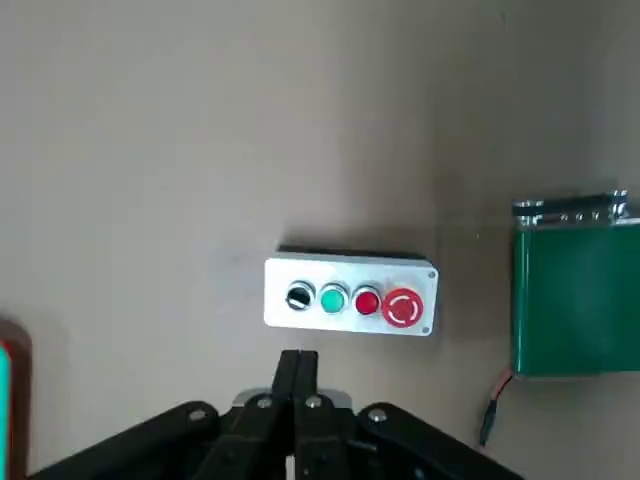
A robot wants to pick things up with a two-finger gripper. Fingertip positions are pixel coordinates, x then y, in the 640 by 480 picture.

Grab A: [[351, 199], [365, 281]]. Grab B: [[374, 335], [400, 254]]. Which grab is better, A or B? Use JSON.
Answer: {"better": "B", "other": "finger_hits_object"}

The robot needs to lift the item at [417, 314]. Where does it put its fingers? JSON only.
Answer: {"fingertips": [[353, 333], [363, 252]]}

